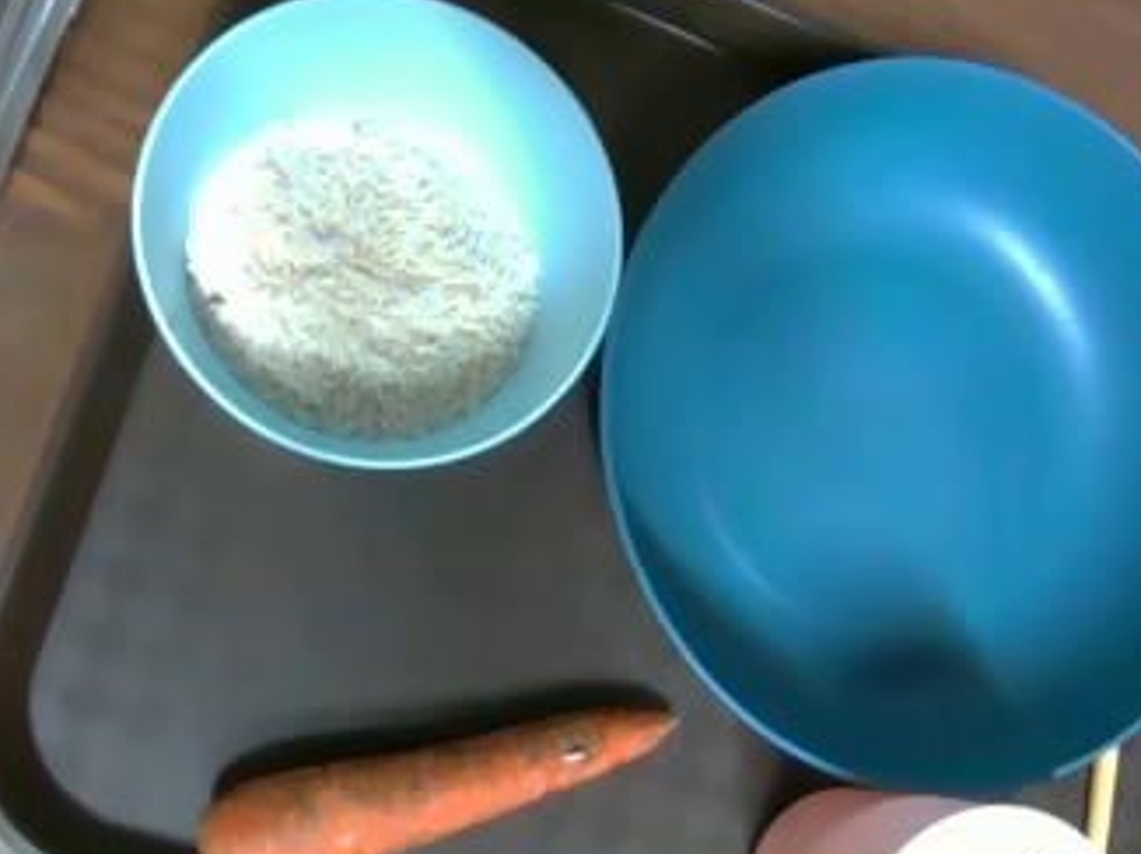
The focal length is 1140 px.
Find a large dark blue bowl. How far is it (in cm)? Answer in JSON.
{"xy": [932, 400], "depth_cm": 35.6}
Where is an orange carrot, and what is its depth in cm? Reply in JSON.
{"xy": [320, 820], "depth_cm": 28.5}
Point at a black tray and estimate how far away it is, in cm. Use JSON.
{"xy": [232, 631], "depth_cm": 31.0}
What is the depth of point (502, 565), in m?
0.326
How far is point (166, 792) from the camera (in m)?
0.304
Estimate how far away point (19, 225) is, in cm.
30.7
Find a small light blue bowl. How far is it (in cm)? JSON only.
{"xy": [351, 54], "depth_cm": 29.5}
